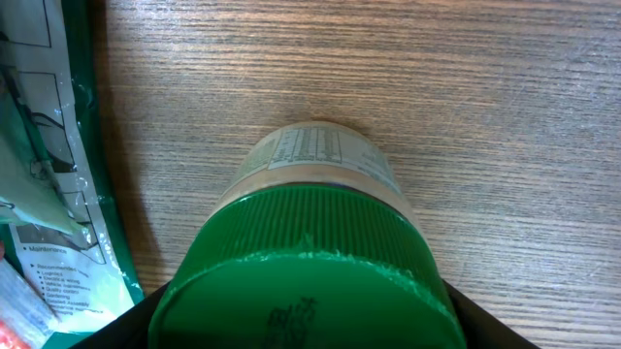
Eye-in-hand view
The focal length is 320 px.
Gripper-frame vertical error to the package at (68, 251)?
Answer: Down by 28 mm.
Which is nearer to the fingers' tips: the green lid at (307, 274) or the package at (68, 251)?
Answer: The green lid.
